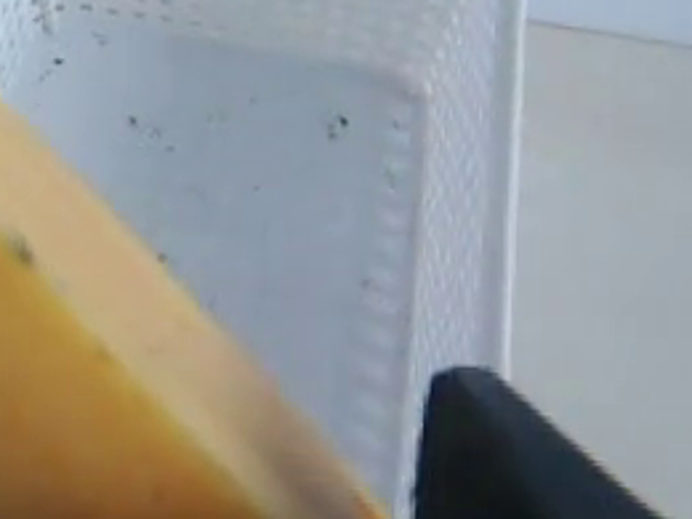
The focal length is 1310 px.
Input: Range to pixel [43, 280]?
Output: 9.0 cm
Input: how far away is pixel [581, 373] from the camera in this shot
Output: 37.0 cm
Input: From this vantage point, how far off is pixel [238, 504]?
Output: 9.6 cm
